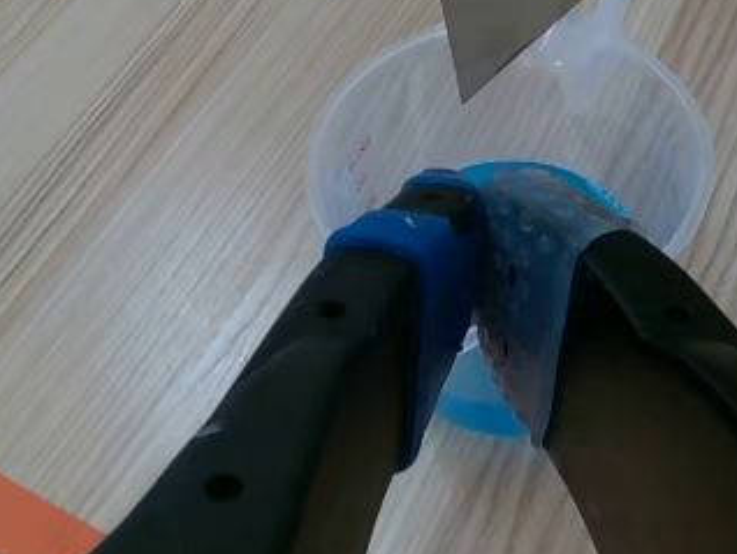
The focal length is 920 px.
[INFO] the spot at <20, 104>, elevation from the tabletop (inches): 0.0
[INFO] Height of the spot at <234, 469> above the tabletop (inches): 7.4
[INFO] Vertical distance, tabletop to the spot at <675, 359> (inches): 6.9
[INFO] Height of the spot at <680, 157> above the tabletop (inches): 3.2
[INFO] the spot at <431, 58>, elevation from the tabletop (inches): 3.3
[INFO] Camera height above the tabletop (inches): 10.0
